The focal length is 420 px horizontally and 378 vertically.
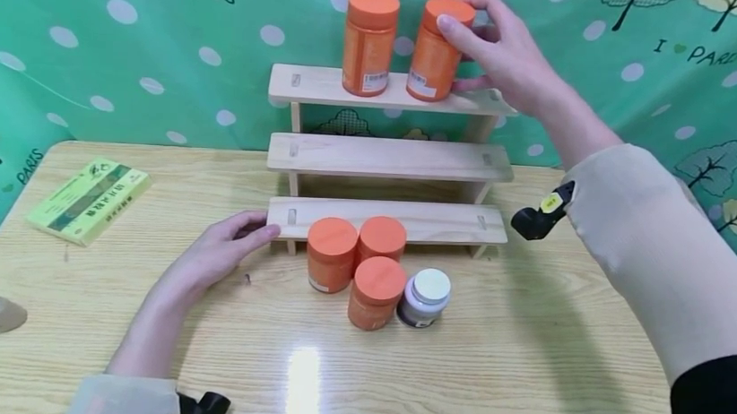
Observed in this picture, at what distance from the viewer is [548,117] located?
1.232 feet

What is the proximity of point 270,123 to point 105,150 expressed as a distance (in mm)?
248

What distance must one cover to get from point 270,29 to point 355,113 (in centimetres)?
16.2

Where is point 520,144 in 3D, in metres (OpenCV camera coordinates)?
(0.231, -0.104, 0.632)

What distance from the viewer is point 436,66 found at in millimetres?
456

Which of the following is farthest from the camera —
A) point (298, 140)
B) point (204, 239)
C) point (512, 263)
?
point (512, 263)

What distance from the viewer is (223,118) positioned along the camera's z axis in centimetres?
59.5

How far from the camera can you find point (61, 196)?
52.7 cm

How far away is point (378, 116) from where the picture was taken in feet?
1.954

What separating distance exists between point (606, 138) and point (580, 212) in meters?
0.076

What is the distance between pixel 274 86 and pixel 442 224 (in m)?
0.269

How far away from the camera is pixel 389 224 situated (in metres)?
0.450

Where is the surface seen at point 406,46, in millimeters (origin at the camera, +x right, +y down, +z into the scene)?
(46, -213, 506)

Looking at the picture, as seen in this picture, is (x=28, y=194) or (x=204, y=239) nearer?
(x=204, y=239)

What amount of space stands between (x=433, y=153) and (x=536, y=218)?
19.6 cm

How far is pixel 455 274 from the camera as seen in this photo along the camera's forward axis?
54.1 centimetres

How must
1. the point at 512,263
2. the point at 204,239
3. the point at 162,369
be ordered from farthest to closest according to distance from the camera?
the point at 512,263 > the point at 204,239 > the point at 162,369

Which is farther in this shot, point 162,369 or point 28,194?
point 28,194

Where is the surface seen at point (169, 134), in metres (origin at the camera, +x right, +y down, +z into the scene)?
(-0.288, -0.117, 0.619)

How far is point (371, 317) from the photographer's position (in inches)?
17.22

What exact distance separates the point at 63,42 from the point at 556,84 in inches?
20.86

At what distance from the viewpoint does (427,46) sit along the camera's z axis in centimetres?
44.5

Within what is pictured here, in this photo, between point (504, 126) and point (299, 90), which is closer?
point (299, 90)
